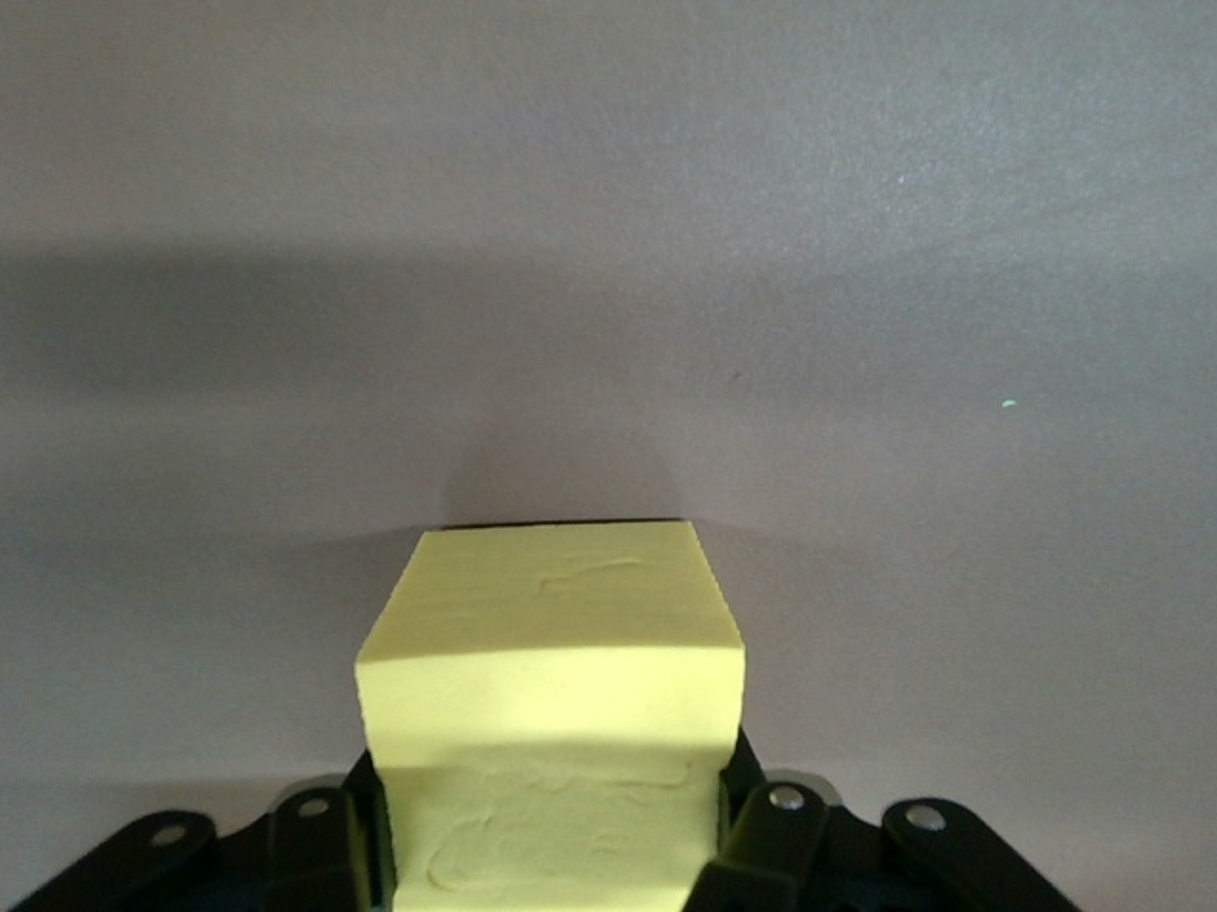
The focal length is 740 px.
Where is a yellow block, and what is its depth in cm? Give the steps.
Location: (552, 669)
Opposite edges: (364, 717), (738, 717)
Size in pixels = 738 - 364 = 374 px
Actual size ≈ 6.0 cm
Distance = focal length · actual size / size in pixels = 740 · 6.0 / 374 = 11.9 cm
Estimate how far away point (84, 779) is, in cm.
19.2
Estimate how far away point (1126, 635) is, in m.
0.188
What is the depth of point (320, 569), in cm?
17.8
